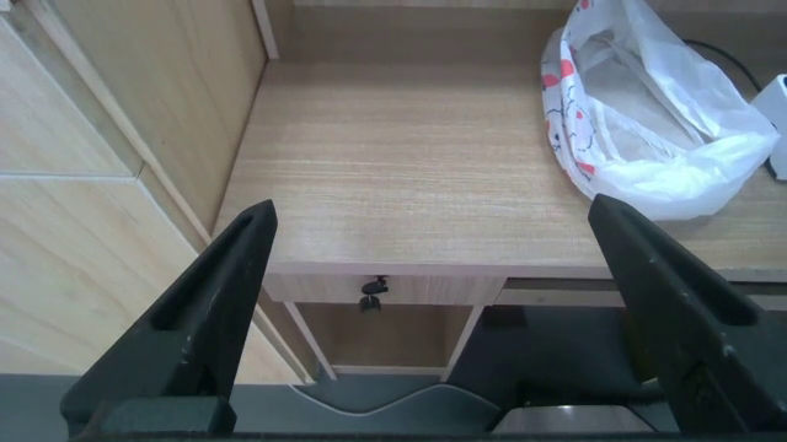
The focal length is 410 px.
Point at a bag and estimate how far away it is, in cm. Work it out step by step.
Position in the image: (662, 140)
Edges: (550, 40), (729, 199)
Size in pixels = √((729 - 550)² + (199 - 40)²) = 239 px
Real size ≈ 28.0 cm
Depth = focal length · real size / size in pixels = 410 · 28.0 / 239 = 48.0 cm
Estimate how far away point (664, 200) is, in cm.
39.0
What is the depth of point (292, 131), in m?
0.497
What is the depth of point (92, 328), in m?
0.624
